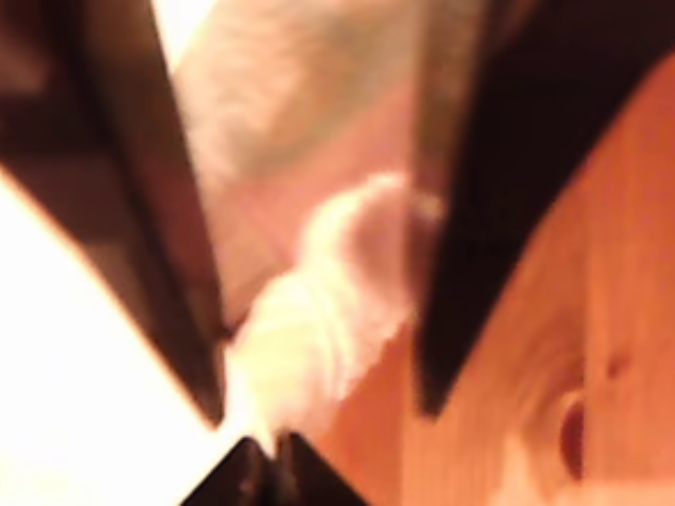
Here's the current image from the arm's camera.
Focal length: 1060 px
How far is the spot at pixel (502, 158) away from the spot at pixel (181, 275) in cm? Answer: 4.0 cm.
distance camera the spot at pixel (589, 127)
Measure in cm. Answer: 10.9 cm.
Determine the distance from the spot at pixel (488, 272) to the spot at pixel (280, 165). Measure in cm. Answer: 5.0 cm.
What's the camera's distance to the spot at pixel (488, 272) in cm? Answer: 12.4 cm.
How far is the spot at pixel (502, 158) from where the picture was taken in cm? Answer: 11.2 cm.
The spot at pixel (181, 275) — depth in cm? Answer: 12.5 cm.
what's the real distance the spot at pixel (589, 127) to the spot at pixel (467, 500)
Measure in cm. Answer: 18.4 cm.
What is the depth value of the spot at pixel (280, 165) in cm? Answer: 16.4 cm.
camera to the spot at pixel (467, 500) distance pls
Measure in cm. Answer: 27.6 cm.
